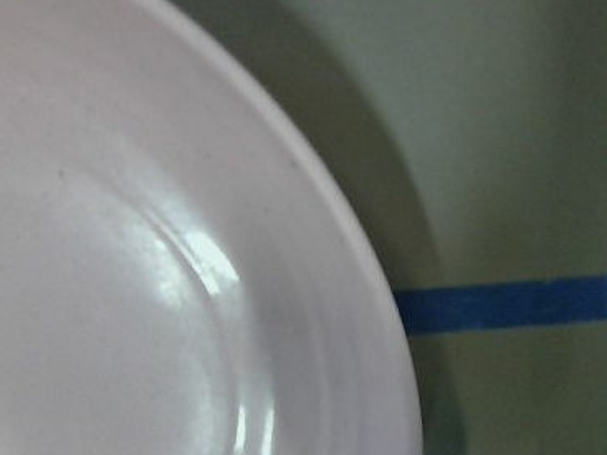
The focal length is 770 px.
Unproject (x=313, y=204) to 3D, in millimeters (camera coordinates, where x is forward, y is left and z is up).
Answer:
(140, -2, 4)

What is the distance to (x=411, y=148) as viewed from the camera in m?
0.15

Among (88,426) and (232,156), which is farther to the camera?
(88,426)

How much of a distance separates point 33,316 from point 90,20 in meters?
0.06

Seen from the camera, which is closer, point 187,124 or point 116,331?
point 187,124

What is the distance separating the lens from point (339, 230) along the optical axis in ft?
0.46

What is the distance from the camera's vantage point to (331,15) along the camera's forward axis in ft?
0.48

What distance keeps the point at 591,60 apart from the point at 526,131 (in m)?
0.02

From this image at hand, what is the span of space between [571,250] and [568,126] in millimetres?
25

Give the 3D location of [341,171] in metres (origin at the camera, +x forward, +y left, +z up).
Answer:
(0.152, -0.008, 0.011)

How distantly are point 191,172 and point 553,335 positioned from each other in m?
0.08

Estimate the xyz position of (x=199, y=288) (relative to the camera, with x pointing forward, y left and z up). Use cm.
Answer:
(15.5, 2.0, -1.2)

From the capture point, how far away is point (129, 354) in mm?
165

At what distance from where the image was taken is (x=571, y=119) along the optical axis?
0.468 ft

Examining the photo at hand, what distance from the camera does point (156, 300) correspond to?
0.520 ft

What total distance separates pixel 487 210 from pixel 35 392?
0.10m

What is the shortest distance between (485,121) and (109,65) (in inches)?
2.74

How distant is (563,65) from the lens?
14.1 centimetres

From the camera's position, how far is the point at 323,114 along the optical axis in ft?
0.49

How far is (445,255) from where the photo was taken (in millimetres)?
154

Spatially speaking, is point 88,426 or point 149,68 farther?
point 88,426
